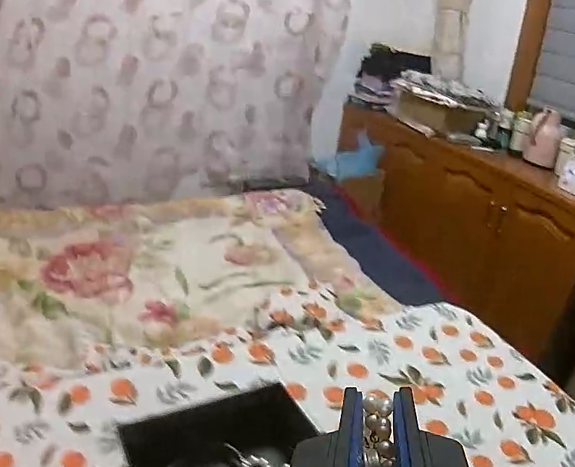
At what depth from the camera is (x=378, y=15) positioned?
216.1cm

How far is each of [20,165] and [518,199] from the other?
206.4cm

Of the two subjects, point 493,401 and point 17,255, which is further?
point 17,255

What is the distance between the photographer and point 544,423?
357 mm

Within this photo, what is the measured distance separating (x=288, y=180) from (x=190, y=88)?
27.85 inches

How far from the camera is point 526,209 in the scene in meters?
1.38

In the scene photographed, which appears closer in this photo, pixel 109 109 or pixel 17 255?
pixel 17 255

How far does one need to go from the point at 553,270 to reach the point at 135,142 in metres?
1.82

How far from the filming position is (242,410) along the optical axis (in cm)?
30.8

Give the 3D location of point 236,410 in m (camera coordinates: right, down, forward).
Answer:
(-0.041, 0.126, 0.306)

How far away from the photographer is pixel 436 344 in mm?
465

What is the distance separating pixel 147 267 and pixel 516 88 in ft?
5.71

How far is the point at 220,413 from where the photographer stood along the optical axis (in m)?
0.30

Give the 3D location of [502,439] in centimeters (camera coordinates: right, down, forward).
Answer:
(19.0, 18.6, 34.0)

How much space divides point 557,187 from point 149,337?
1.36m

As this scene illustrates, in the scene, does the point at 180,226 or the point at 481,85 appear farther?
the point at 481,85

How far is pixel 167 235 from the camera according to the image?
125.4cm

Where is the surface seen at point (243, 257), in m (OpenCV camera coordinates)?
(-0.119, 0.061, 1.191)

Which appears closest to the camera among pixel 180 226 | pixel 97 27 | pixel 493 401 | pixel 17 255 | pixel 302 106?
pixel 493 401

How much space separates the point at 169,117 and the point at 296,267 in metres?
1.20

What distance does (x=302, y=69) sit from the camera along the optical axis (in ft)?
6.96

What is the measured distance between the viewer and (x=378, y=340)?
1.519 ft

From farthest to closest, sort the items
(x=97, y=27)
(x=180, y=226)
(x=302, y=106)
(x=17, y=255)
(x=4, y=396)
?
(x=302, y=106), (x=97, y=27), (x=180, y=226), (x=17, y=255), (x=4, y=396)
